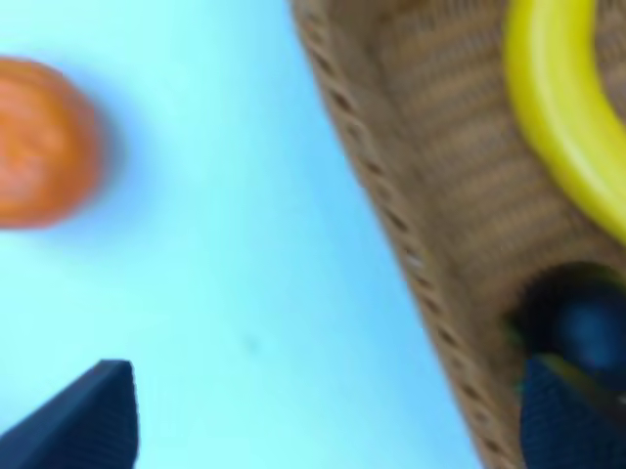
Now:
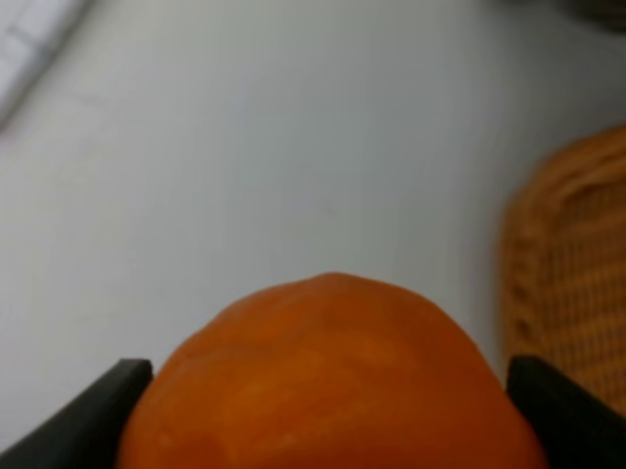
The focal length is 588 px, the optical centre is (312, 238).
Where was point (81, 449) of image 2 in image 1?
on the gripper
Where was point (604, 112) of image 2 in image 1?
out of view
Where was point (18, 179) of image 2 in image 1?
out of view
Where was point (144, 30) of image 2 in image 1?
out of view
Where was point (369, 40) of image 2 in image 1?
out of view
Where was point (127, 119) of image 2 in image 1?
out of view
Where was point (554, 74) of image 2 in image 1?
out of view
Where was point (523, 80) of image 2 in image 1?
out of view
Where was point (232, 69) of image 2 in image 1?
out of view
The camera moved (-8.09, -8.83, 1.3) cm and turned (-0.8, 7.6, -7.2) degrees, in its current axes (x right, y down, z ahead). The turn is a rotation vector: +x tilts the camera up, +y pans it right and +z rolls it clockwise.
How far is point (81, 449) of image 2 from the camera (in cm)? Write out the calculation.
Same point in image 1: it moves with the camera, so can't triangulate
Depth ≈ 10.0 cm
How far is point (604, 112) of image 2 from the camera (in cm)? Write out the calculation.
Same point in image 1: out of view, so can't triangulate
Depth ≈ 28.5 cm
